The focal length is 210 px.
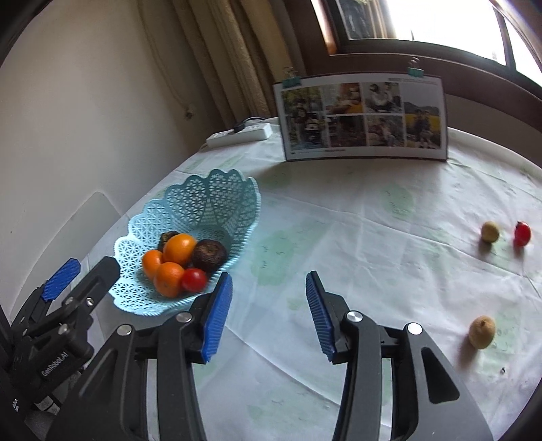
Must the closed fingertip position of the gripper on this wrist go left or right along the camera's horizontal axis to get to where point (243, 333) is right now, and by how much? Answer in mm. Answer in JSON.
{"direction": "left", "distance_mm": 24}

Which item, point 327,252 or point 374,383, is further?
point 327,252

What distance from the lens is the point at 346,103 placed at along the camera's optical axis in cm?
27.0

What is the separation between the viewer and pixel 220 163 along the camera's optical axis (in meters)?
0.436

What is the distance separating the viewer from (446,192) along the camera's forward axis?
0.657 feet

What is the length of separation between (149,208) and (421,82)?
1.543 feet

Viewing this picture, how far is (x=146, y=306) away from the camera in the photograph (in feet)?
0.582

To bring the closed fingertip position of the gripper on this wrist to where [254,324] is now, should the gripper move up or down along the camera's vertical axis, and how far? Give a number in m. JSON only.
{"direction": "down", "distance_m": 0.052}

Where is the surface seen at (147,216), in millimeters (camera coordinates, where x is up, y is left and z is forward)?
(12, 186, 279)

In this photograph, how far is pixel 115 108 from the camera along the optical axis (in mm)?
513

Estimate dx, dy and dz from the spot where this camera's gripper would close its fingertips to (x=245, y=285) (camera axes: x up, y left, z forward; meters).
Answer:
(-0.025, 0.025, 0.072)

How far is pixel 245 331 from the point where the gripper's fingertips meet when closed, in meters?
0.072

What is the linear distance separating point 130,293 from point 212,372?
13.2 centimetres

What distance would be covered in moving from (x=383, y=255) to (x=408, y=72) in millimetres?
283

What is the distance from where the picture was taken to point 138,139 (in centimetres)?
63.0

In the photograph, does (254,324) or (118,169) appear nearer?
(254,324)

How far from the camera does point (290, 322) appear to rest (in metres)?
0.162

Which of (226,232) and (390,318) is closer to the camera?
(390,318)

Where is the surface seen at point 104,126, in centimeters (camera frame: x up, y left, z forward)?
(35.3, 59.3, 50.9)

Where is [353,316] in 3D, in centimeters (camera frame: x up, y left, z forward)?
(-3.7, -3.4, 7.3)

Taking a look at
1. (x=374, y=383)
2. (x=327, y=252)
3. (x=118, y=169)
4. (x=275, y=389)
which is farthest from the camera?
(x=118, y=169)

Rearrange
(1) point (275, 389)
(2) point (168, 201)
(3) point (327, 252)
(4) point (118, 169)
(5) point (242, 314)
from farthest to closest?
(4) point (118, 169)
(2) point (168, 201)
(3) point (327, 252)
(5) point (242, 314)
(1) point (275, 389)

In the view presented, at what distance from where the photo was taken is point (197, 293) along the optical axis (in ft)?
0.641

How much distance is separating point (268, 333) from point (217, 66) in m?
0.889

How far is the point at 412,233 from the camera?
0.182 m

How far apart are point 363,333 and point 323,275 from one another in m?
0.123

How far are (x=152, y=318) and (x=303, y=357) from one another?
176 millimetres
